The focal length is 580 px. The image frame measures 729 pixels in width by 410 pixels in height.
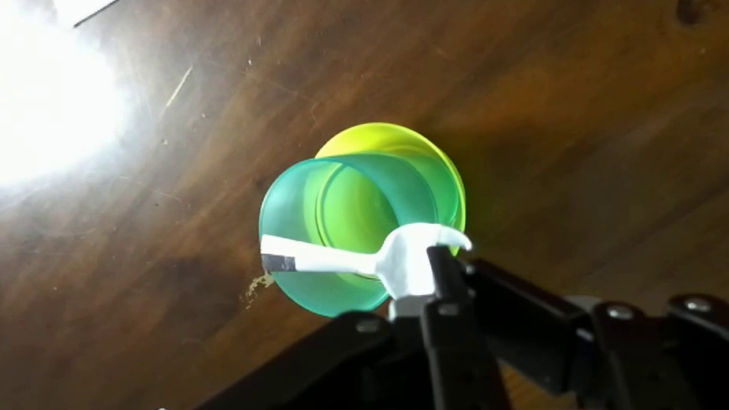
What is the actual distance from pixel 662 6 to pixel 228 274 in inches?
15.34

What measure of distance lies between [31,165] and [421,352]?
616mm

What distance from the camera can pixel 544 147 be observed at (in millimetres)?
388

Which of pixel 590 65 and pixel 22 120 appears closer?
pixel 590 65

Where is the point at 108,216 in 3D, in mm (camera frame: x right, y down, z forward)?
(-256, 12, 575)

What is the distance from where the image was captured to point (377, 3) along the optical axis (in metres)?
0.420

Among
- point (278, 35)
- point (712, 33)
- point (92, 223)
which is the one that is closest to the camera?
point (712, 33)

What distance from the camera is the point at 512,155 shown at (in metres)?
0.397

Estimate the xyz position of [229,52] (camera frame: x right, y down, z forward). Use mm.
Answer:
(-111, -126, 481)

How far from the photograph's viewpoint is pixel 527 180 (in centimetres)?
39.6

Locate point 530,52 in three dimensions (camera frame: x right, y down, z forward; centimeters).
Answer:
(10.8, -9.9, 38.2)

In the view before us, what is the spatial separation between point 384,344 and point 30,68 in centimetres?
60.5

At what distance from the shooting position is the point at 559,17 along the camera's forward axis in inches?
14.63

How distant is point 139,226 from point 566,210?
1.285 feet

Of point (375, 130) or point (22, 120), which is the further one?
point (22, 120)

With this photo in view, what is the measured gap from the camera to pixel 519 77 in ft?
1.270

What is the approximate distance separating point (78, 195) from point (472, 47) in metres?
0.424

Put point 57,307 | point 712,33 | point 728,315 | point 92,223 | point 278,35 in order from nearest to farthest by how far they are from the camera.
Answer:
1. point 728,315
2. point 712,33
3. point 278,35
4. point 92,223
5. point 57,307

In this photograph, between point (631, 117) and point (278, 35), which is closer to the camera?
point (631, 117)

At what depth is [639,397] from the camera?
0.090 meters

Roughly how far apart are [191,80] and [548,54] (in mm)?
297

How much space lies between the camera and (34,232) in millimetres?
628

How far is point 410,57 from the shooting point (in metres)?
0.416
